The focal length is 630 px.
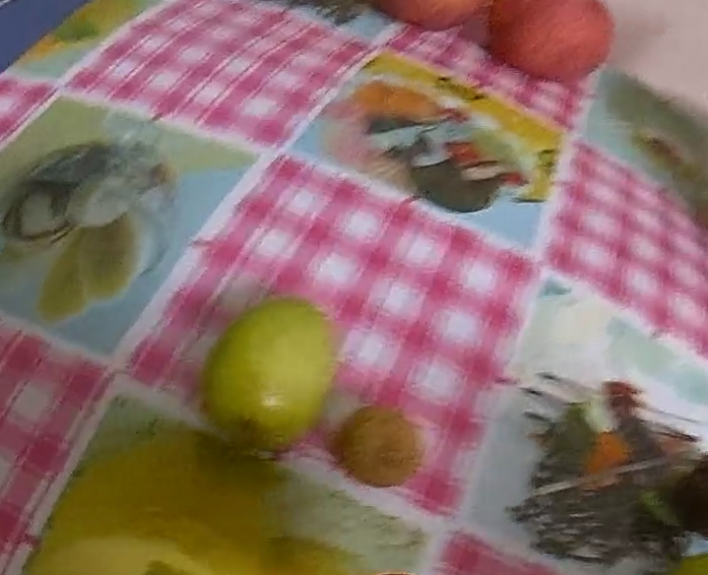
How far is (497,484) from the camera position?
199 mm

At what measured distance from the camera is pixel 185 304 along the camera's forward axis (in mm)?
217

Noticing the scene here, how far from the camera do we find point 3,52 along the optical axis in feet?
0.980

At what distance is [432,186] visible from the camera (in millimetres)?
274

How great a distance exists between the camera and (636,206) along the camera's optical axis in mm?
307

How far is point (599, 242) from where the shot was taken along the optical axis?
27.8 centimetres

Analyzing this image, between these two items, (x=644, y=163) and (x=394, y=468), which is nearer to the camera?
(x=394, y=468)

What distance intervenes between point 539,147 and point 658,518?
0.195m

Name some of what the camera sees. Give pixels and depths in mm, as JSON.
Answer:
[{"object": "green apple", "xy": [268, 374], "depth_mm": 170}, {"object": "kiwi", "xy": [378, 443], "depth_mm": 178}]

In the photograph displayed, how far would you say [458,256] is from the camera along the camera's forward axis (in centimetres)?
25.3

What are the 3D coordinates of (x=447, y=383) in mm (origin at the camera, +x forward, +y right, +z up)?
(218, 33, -34)

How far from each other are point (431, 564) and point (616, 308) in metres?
0.142

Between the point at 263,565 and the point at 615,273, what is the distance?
197mm

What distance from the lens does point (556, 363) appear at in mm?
233

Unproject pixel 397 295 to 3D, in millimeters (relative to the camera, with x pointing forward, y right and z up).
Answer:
(236, 16, -3)

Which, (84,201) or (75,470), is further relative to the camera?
(84,201)

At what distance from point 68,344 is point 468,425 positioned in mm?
142

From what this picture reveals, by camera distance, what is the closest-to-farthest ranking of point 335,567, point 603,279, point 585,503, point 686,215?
1. point 335,567
2. point 585,503
3. point 603,279
4. point 686,215
